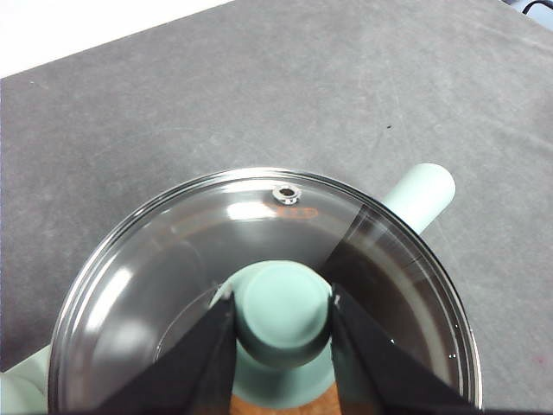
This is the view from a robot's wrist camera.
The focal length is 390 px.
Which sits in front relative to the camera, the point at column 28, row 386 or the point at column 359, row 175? The point at column 28, row 386.
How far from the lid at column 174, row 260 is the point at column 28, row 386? 103 mm.
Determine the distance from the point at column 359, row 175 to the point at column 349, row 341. 313 mm.
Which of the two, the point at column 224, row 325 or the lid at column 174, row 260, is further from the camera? The lid at column 174, row 260.
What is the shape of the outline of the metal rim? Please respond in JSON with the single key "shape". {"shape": "circular"}
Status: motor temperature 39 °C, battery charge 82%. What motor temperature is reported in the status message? The reported motor temperature is 39 °C.
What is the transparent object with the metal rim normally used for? It is normally used to cover a pot or pan during cooking.
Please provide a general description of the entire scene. A transparent lid with a metal rim and a pale green knob covers a piece of cookware on a grey surface. A pale green handle extends beyond the rim, and dark gripper fingers are visible at the bottom of the view.
